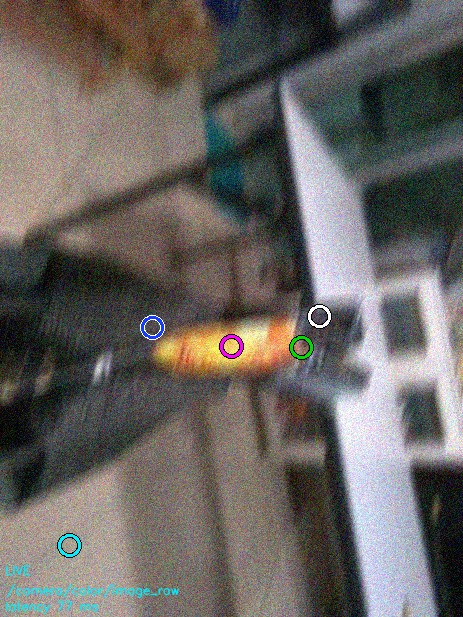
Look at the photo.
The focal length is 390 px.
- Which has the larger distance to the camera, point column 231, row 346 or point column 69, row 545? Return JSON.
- {"value": "point column 69, row 545"}
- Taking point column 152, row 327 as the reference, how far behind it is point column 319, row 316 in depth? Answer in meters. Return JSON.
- {"value_m": 0.039}
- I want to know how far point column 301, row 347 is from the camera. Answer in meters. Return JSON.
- {"value_m": 0.096}
